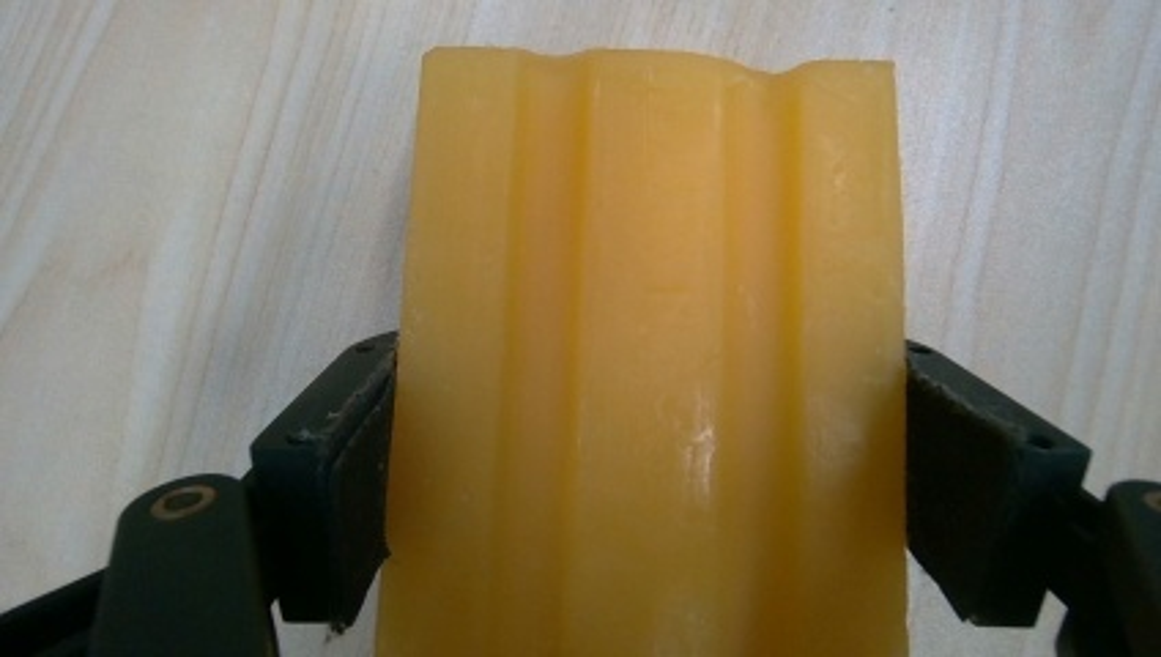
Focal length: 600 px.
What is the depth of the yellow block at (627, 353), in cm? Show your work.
Real size ≈ 6.6 cm
Edges: (401, 353), (902, 353)
Apparent size = 902 - 401 = 501 px
Depth = focal length · real size / apparent size = 600 · 6.6 / 501 = 7.9 cm
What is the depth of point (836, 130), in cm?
8.0
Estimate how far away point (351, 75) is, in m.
0.12
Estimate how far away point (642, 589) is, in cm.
7.3
